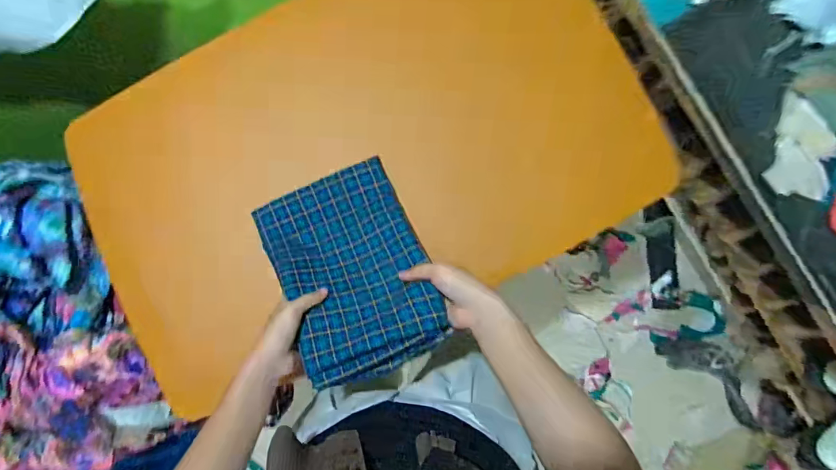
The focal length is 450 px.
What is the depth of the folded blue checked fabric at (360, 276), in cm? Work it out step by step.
Edge pixels: (317, 180), (388, 372)
Actual size ≈ 25.3 cm
Size in pixels = √((388 - 317)² + (372 - 180)²) = 205 px
Distance from the camera = focal length × actual size / size in pixels = 450 × 25.3 / 205 = 55.5 cm
